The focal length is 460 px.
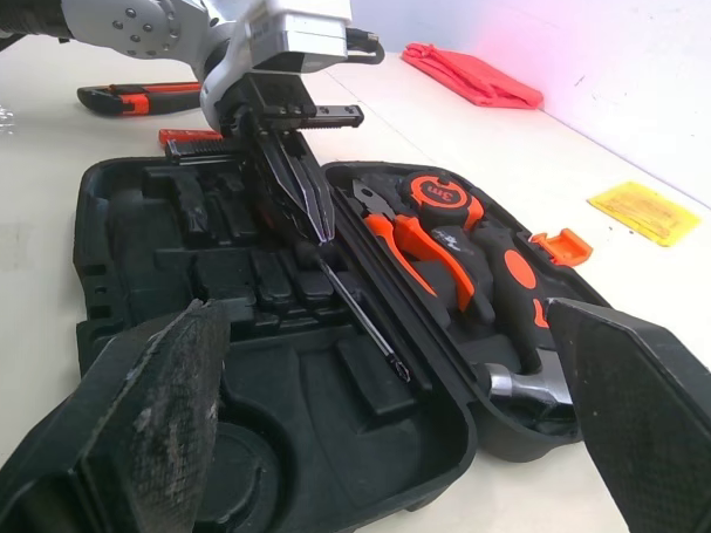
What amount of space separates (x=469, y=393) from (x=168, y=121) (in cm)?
36.1

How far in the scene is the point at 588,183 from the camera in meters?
0.581

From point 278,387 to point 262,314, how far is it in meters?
0.050

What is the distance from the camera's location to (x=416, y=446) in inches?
7.94

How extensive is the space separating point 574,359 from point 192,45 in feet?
1.003

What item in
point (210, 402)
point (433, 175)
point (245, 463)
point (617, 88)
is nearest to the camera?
point (210, 402)

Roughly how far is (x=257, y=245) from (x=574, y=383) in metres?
0.224

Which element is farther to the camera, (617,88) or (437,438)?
(617,88)

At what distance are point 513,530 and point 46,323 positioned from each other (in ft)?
0.772

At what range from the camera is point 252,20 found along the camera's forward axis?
9.07 inches

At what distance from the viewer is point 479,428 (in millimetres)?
209

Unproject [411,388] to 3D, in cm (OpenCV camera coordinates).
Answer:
(2.6, 5.7, 21.8)

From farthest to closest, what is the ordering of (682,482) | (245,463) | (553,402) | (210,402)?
(553,402) → (245,463) → (210,402) → (682,482)

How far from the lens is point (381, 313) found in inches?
9.77

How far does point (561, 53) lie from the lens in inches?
30.76

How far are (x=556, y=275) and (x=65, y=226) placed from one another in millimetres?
318

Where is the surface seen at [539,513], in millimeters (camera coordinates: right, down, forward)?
(83, 111, 206)

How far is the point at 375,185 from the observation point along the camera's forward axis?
0.367 m

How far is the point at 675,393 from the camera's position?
0.062 m

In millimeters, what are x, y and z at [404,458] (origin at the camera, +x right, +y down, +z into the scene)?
(21, 82, 197)

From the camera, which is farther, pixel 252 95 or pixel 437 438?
pixel 252 95

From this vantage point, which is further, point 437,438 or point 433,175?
point 433,175

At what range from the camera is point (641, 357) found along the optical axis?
0.226 ft
